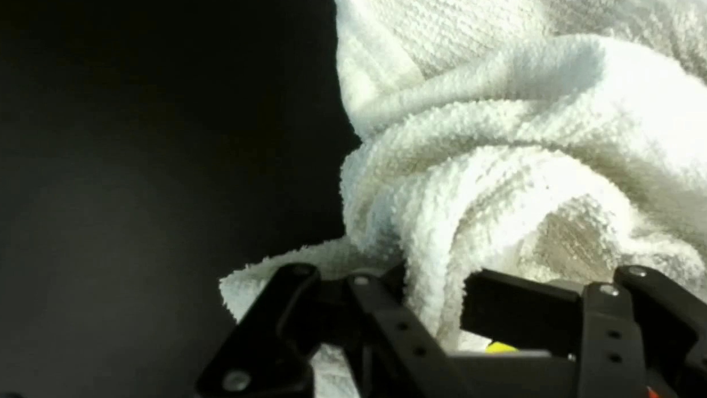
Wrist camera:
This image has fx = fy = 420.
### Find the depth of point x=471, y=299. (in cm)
It's about 13cm away.

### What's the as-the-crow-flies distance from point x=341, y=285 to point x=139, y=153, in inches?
My estimate is 6in.

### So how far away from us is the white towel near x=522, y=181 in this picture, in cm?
The camera is 13cm from the white towel near x=522, y=181.

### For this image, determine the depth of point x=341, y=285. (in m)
Close to 0.12m.

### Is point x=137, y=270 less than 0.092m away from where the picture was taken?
no

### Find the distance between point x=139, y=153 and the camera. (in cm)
I'd estimate 22cm.

